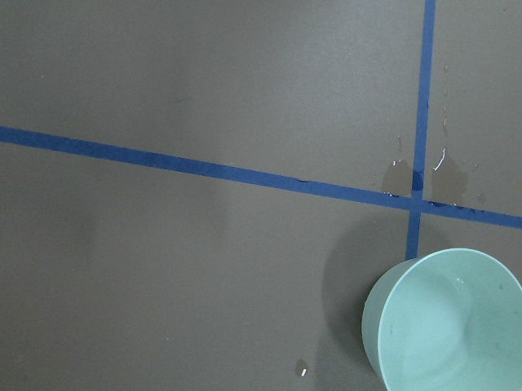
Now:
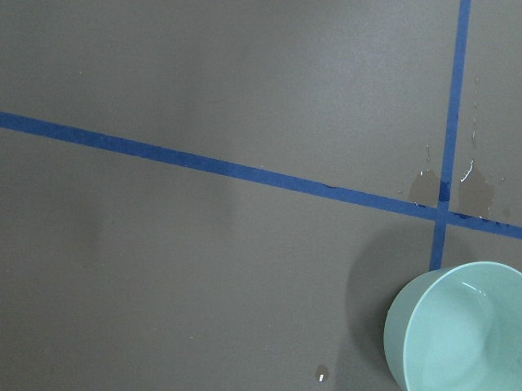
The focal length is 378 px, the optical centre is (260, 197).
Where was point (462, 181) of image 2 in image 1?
[435, 169]
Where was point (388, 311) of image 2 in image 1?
[365, 302]
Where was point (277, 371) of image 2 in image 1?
[256, 368]
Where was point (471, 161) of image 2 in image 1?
[444, 149]
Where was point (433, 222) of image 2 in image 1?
[407, 212]
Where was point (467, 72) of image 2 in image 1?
[436, 60]
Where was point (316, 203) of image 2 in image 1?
[288, 197]
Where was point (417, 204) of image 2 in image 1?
[390, 195]
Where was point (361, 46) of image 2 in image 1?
[328, 38]
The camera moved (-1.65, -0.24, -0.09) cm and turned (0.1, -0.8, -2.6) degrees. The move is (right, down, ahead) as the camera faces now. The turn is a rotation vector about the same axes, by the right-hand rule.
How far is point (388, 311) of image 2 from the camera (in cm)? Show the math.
Match in image 1: (365, 302)
Lens distortion: small
Corrected for the turn = (365, 302) rotated by (-0.1, 0.8, 2.6) degrees = (366, 308)
Disparity in x = 366 − 388 = -22 px
Pixels from centre = 366 − 260 = 106 px
Depth = (focal length × move right − pixels from centre × move ahead) ÷ disparity = (378 × (-1.65) − 106 × (-0.09)) ÷ (-22) = (-623.7 − (-9.54)) ÷ (-22) = -614.16 ÷ (-22) = 27.9 cm
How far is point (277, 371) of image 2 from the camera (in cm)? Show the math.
Match in image 1: (256, 368)
Lens distortion: small
Corrected for the turn = (256, 368) rotated by (-0.1, 0.8, 2.6) degrees = (254, 369)
Disparity in x = 254 − 277 = -23 px
Pixels from centre = 254 − 260 = -6 px
Depth = (focal length × move right − pixels from centre × move ahead) ÷ disparity = (378 × (-1.65) − (-6) × (-0.09)) ÷ (-23) = (-623.7 − 0.54) ÷ (-23) = -624.24 ÷ (-23) = 27.1 cm
